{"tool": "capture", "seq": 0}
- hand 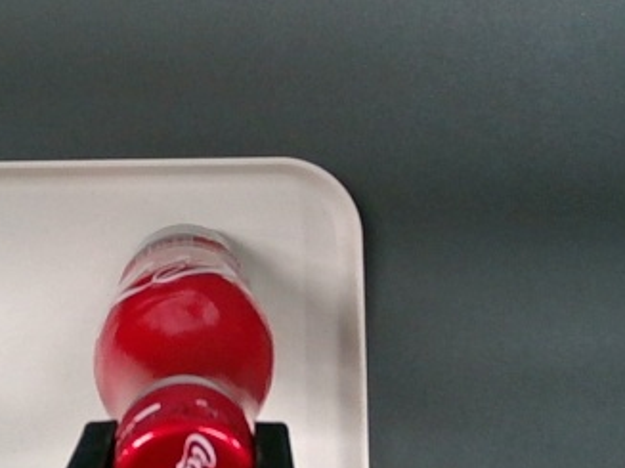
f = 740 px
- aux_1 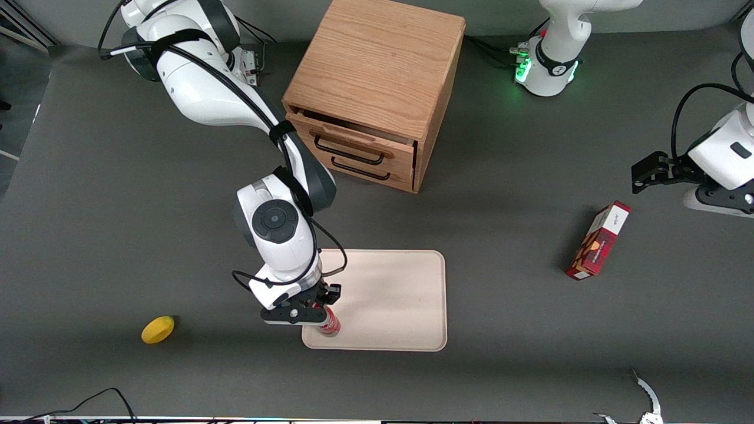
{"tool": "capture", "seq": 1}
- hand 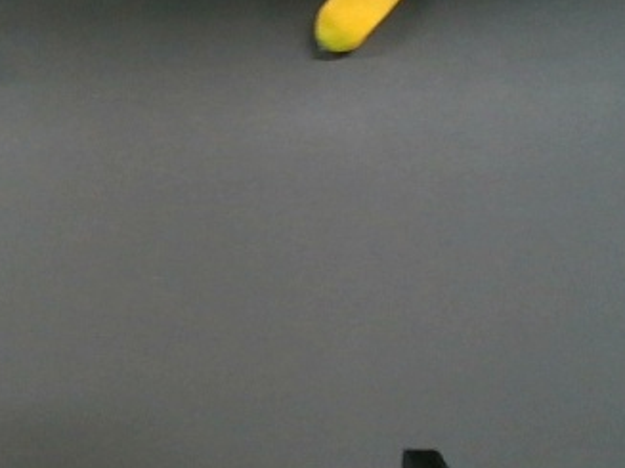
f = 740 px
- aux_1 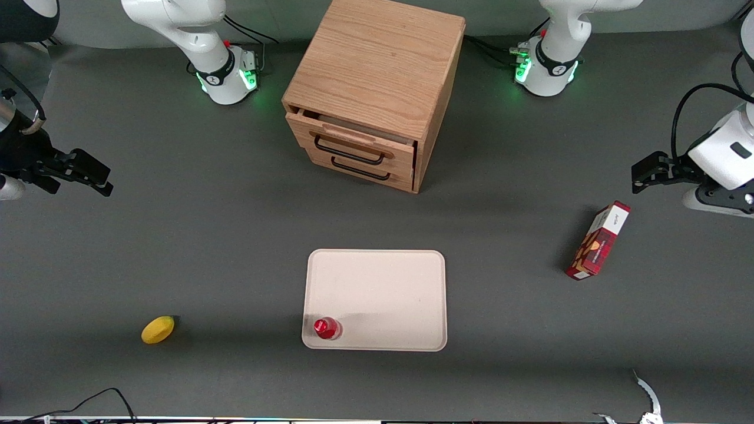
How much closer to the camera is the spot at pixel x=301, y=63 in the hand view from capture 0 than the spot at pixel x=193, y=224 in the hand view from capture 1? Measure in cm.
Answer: 28.9 centimetres
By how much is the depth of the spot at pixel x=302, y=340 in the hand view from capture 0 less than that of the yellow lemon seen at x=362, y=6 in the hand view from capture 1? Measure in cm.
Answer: 25.5 centimetres
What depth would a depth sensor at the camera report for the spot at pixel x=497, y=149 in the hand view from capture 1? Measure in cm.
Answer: 64.7 centimetres
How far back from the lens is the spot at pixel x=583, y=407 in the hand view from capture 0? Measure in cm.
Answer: 33.8 centimetres
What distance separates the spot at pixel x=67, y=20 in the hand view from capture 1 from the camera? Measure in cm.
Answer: 59.5 centimetres
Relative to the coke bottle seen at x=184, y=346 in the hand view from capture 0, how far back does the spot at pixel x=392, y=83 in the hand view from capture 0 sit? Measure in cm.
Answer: 16.4 centimetres
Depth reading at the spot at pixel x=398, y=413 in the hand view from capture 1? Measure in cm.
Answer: 65.2 centimetres
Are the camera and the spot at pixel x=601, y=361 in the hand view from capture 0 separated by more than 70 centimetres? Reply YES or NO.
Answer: NO
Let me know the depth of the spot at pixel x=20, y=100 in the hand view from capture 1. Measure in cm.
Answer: 59.5 centimetres
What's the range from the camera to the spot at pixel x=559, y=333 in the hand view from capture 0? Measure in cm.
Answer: 33.9 centimetres
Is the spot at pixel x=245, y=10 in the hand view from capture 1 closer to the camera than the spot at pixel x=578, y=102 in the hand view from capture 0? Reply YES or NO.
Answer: NO
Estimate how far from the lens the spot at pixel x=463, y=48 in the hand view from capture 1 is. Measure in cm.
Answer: 63.8 centimetres
